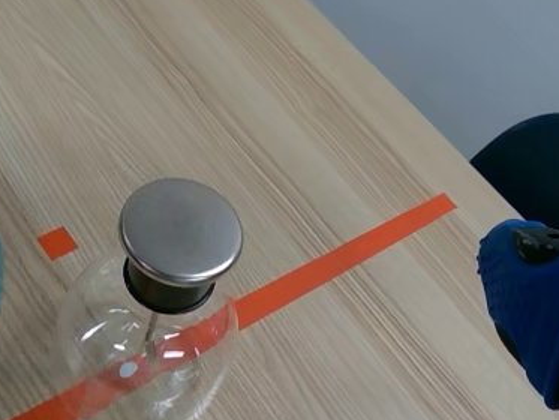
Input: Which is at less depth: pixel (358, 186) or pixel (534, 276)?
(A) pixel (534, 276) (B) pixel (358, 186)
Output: A
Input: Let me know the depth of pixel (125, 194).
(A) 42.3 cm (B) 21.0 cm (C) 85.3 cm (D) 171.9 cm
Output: A
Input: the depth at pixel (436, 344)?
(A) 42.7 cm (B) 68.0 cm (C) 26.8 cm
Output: A
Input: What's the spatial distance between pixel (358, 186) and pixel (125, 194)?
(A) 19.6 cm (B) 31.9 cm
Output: A
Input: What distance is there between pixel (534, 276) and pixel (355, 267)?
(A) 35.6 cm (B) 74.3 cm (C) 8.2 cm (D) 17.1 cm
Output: A
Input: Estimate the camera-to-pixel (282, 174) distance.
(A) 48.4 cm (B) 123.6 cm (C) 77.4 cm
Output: A
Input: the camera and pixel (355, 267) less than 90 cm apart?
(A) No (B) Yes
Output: B
